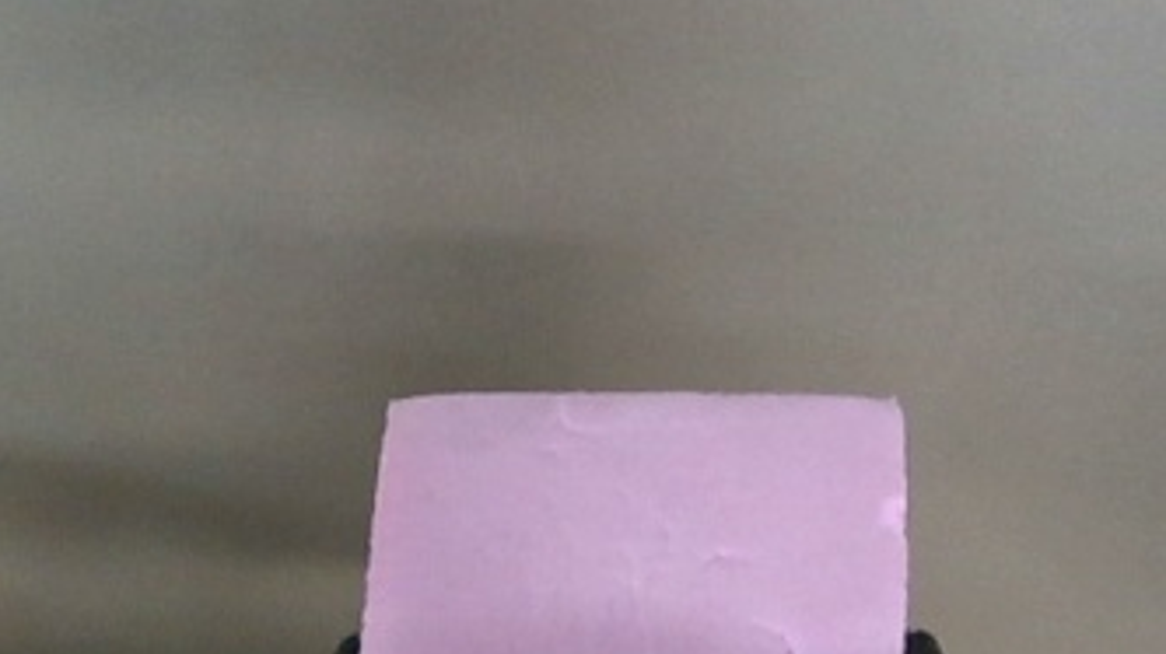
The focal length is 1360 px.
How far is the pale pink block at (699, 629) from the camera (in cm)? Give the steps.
True size ~ 5.4 cm
Opposite edges: (365, 629), (901, 629)
Size in the image = 901 - 365 = 536 px
Depth = focal length * true size / size in the image = 1360 * 5.4 / 536 = 13.7 cm
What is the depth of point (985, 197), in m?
0.305
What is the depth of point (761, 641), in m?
0.135
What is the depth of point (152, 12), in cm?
30.8
